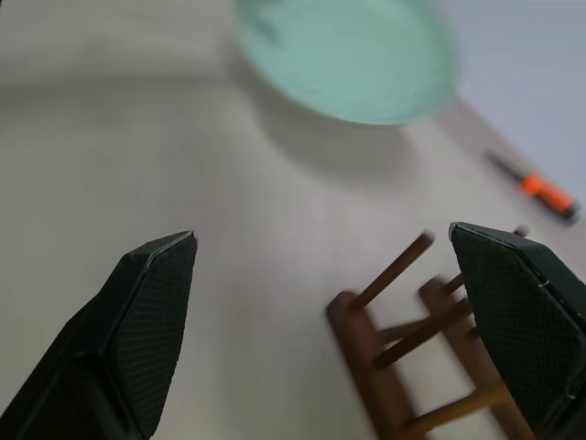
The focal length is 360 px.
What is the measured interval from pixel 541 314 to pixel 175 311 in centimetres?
7.5

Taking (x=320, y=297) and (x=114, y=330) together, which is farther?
(x=320, y=297)

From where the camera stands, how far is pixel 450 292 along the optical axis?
0.922 feet

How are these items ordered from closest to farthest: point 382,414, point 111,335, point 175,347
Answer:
point 111,335 < point 175,347 < point 382,414

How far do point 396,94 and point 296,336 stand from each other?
0.231m

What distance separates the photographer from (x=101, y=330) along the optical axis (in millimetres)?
59

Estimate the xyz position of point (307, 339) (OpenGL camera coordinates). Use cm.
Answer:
(1.2, -7.6, -23.0)

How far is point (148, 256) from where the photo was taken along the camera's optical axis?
75 mm

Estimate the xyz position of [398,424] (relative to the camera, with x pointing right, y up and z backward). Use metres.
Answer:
(0.061, -0.113, -0.196)

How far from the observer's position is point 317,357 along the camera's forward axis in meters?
0.225

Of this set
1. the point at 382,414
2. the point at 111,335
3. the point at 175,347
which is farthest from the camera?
the point at 382,414

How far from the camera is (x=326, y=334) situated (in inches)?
9.38

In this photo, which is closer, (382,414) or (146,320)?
(146,320)

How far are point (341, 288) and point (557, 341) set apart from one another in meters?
0.207

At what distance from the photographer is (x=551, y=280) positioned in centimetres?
6.6

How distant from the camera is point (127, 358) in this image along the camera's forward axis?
0.062 metres

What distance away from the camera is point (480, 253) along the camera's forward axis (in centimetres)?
8.6

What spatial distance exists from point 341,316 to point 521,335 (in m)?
0.166

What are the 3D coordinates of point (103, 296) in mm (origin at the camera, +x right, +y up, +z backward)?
(-33, -14, -65)

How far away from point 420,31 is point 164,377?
39.8 centimetres

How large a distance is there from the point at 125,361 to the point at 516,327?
7.5 cm

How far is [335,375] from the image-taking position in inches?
8.73

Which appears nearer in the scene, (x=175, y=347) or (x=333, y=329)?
(x=175, y=347)
